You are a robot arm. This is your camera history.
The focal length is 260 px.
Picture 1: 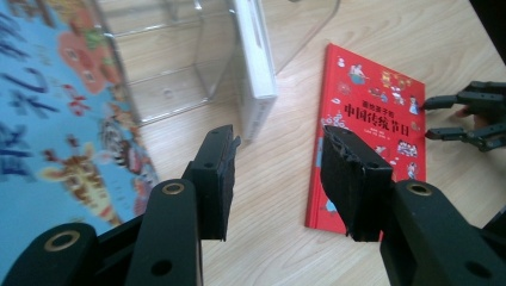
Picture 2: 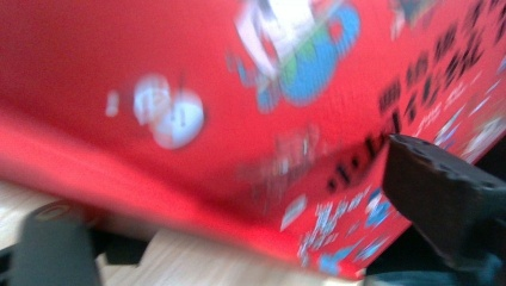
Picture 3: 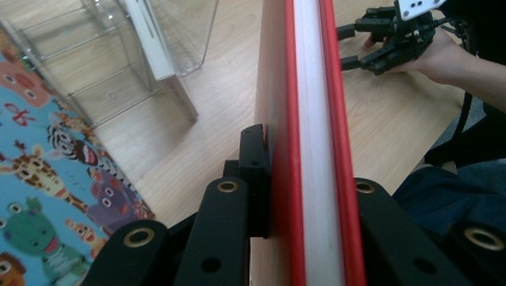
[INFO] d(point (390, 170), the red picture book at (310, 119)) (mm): 398
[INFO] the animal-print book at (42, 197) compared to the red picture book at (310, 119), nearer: red picture book
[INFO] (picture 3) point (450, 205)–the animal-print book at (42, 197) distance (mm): 516
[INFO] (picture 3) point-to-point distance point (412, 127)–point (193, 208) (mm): 382
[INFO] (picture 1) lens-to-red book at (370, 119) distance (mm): 348
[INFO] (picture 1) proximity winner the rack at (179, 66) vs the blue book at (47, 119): blue book
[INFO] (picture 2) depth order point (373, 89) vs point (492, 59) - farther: point (492, 59)
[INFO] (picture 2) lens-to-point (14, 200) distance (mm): 108
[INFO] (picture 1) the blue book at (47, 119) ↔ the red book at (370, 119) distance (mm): 341
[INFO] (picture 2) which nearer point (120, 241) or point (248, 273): point (120, 241)
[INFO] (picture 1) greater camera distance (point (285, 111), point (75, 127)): point (285, 111)
